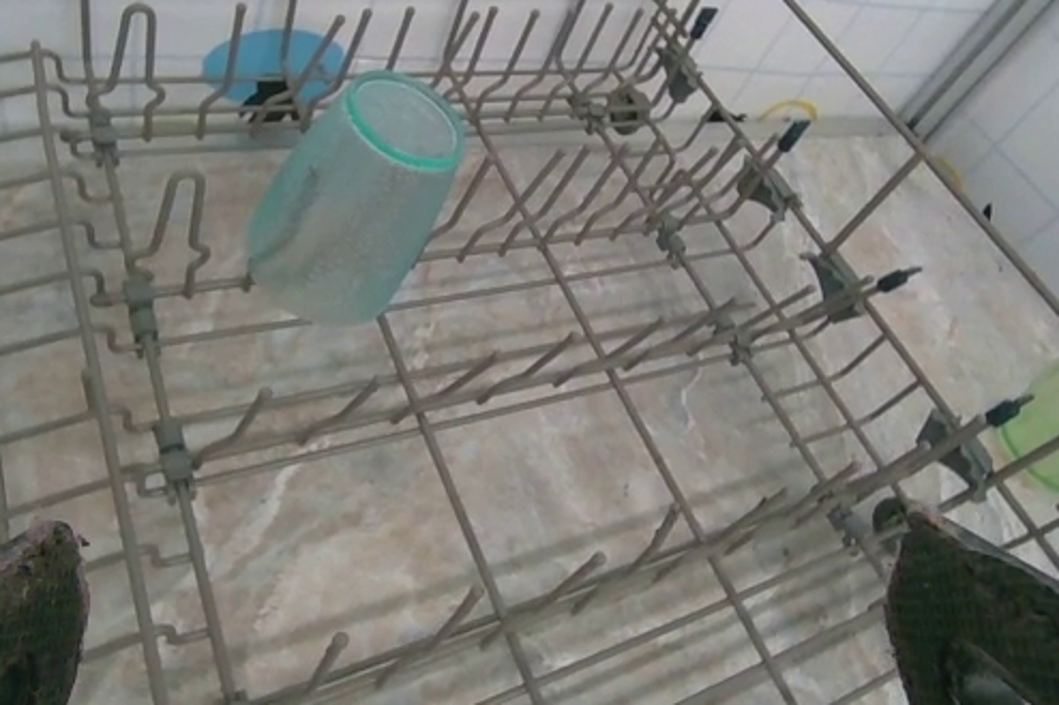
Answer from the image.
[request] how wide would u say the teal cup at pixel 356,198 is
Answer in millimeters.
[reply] 68 millimeters
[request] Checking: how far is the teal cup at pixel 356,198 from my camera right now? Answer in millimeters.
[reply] 336 millimeters
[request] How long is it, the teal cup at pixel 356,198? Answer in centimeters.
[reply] 11 centimeters
